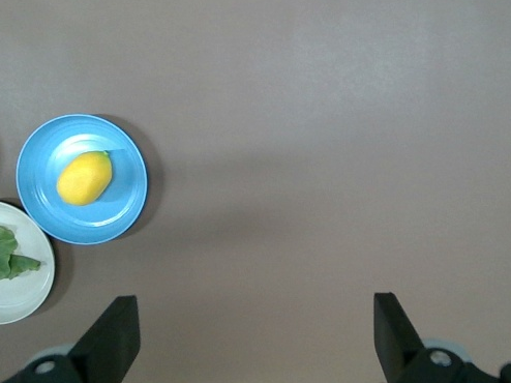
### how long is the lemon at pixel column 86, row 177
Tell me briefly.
Roughly 8.4 centimeters.

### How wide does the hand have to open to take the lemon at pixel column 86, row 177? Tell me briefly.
The lemon at pixel column 86, row 177: about 5.8 centimeters.

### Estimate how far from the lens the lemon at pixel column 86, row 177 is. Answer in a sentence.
The camera is 54.2 centimeters from the lemon at pixel column 86, row 177.

